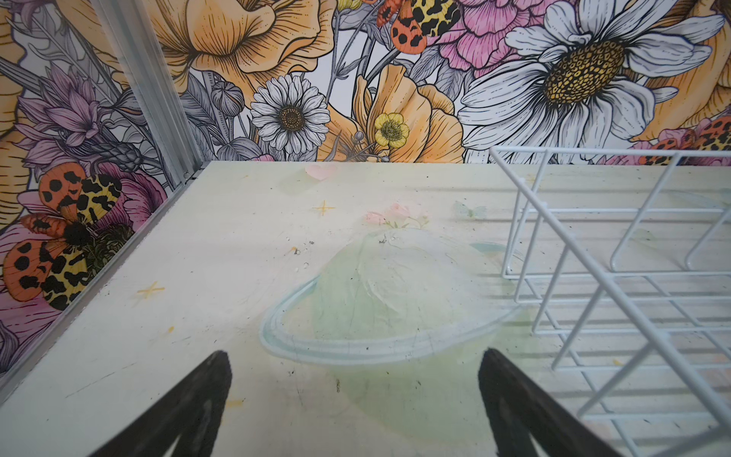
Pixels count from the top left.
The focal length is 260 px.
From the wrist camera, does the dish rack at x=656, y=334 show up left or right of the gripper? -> Right.
